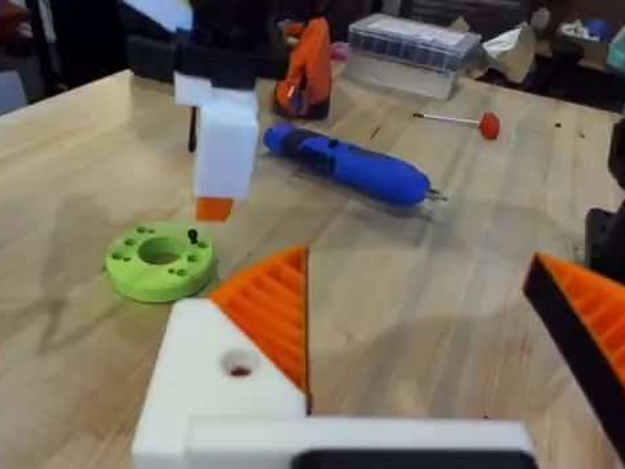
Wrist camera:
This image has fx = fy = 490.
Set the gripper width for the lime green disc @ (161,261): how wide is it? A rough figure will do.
About 9 centimeters, judging by the image.

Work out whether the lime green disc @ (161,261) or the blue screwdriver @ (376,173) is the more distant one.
The blue screwdriver, by depth.

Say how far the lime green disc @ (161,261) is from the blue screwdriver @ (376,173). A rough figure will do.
Best guess: 24 centimeters.

